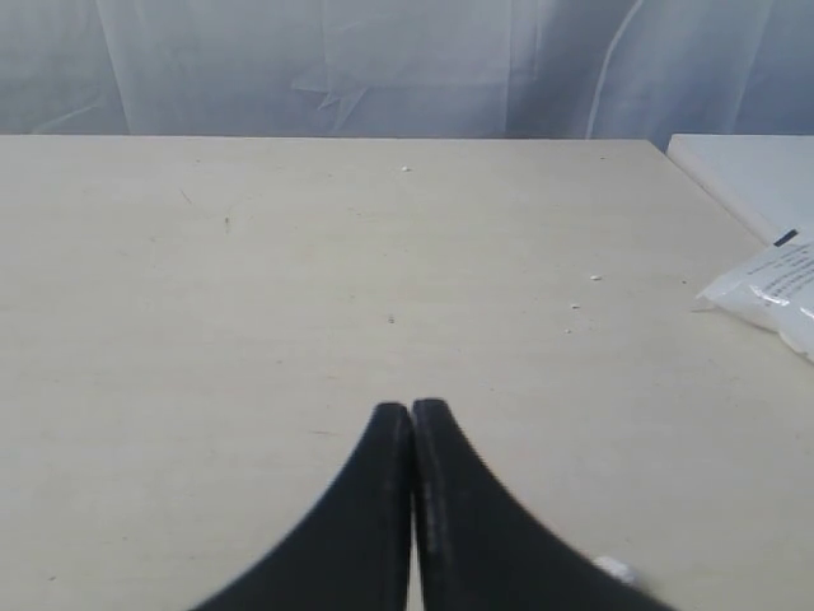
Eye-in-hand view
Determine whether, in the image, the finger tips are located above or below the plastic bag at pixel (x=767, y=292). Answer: below
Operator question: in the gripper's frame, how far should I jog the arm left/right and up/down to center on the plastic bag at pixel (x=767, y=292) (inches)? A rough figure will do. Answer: 9 inches right, then 3 inches down
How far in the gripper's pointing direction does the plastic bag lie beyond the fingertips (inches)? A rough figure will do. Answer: 10 inches
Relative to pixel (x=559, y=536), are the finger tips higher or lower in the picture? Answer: higher
